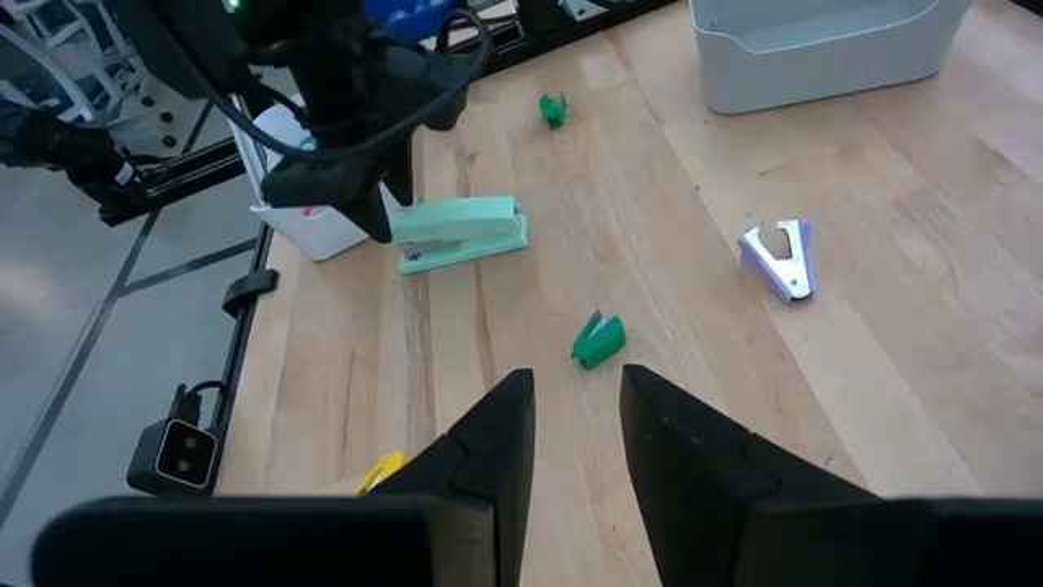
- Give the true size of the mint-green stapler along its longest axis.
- 10.8 cm
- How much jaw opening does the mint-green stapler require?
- 5.3 cm
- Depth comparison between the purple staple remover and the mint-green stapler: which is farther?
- The mint-green stapler
